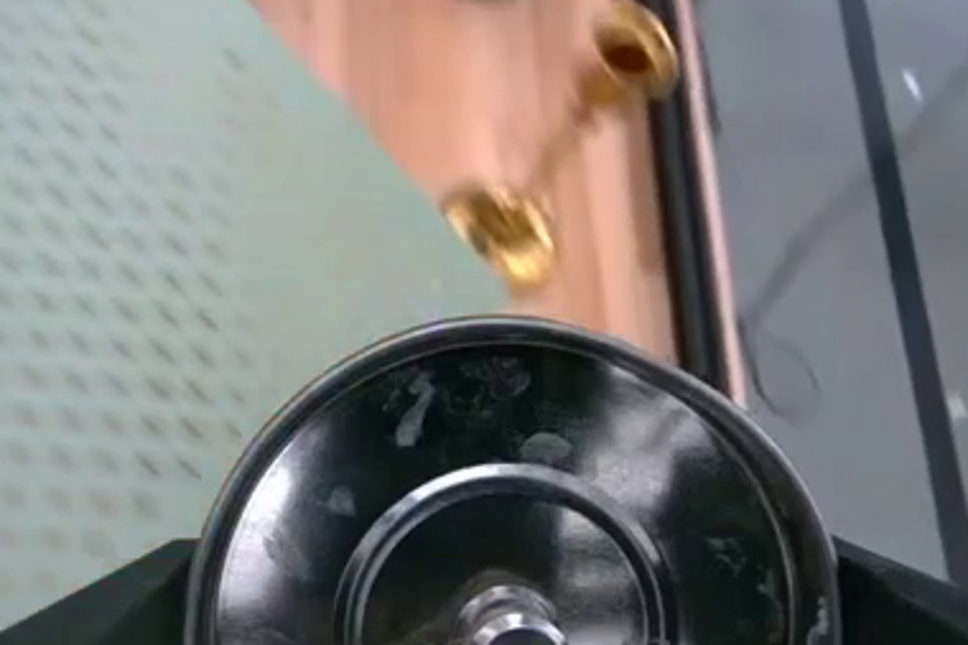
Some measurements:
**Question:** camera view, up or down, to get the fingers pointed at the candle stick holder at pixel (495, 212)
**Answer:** Up

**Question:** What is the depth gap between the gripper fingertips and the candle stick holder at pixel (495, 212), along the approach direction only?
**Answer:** 14.1 in

